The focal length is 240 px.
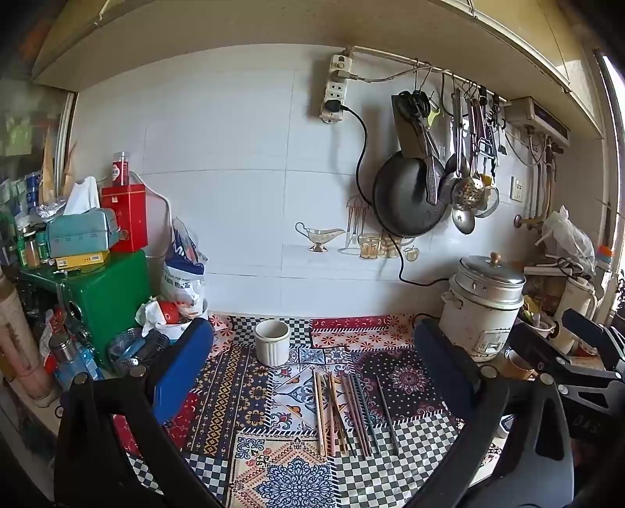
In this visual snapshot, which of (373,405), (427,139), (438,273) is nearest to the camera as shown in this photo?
(373,405)

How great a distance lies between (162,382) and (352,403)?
50.1 centimetres

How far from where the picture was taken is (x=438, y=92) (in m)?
0.543

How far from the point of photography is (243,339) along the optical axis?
2.120 ft

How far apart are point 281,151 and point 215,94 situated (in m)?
0.263

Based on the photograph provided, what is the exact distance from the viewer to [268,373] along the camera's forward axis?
52.7 cm

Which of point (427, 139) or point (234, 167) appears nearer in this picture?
point (427, 139)

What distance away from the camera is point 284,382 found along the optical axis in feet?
1.660

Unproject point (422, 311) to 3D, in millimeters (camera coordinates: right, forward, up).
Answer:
(378, 752, -206)

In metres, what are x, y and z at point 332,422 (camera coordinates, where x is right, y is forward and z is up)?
(0.039, 0.394, -0.344)

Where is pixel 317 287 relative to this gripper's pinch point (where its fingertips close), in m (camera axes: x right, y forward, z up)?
(0.014, 0.571, -0.071)

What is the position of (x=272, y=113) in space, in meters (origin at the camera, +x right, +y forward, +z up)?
(-0.106, 0.554, 0.365)

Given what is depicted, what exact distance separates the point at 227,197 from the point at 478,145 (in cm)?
70.2

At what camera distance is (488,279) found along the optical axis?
1.628 feet

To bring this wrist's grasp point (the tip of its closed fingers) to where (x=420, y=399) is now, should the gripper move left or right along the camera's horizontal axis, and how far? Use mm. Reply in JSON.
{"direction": "right", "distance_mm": 252}

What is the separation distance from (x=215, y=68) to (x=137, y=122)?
292mm

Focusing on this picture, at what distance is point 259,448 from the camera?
322mm

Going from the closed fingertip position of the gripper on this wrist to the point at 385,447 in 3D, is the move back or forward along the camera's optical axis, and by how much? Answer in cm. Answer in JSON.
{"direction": "forward", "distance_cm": 20.0}

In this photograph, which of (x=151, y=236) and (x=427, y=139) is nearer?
(x=427, y=139)

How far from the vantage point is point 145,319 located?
49.9 centimetres

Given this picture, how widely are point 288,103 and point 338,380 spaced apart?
716 millimetres

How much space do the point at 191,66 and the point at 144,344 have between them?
77.7 centimetres

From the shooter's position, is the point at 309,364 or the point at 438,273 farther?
the point at 438,273

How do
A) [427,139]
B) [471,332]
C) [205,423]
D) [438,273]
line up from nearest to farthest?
[205,423], [427,139], [471,332], [438,273]

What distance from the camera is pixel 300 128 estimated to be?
1.874 feet

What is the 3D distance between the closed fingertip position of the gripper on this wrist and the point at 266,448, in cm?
39.0

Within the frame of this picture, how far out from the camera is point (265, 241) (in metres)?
0.653
